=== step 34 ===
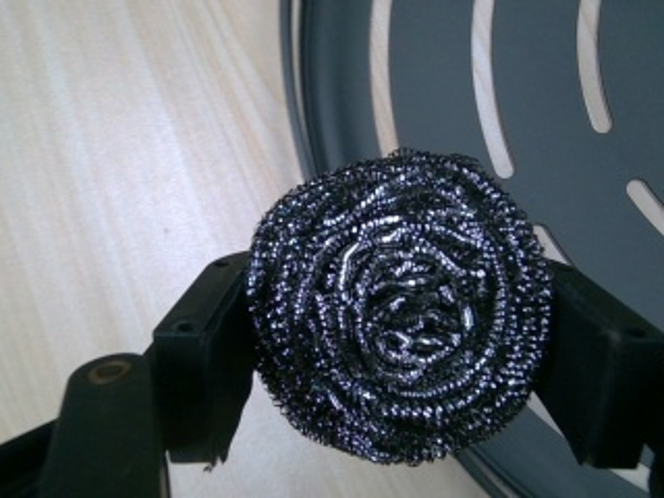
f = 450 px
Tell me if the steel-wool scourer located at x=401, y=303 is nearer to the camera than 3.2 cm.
no
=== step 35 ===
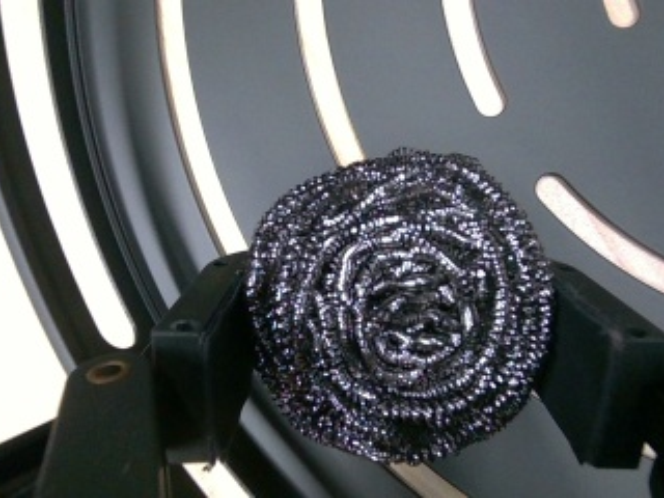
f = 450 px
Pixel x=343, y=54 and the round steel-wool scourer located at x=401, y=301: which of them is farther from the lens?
pixel x=343, y=54
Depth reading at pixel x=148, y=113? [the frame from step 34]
about 19.0 cm
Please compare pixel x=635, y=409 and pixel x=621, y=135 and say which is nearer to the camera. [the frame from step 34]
pixel x=635, y=409
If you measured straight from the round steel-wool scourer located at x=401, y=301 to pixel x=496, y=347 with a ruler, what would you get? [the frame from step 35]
about 1.5 cm
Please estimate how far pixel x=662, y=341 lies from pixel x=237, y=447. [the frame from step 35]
about 10.5 cm
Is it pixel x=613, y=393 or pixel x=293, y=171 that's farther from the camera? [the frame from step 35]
pixel x=293, y=171
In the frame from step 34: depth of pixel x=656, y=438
about 6.4 cm
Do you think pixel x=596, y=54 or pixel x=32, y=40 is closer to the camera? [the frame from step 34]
pixel x=596, y=54
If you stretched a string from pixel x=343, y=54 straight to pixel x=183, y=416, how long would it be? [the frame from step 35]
about 10.2 cm
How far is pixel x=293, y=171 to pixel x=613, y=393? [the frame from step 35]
about 9.2 cm
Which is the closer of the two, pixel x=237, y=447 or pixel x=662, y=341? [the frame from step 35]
pixel x=662, y=341
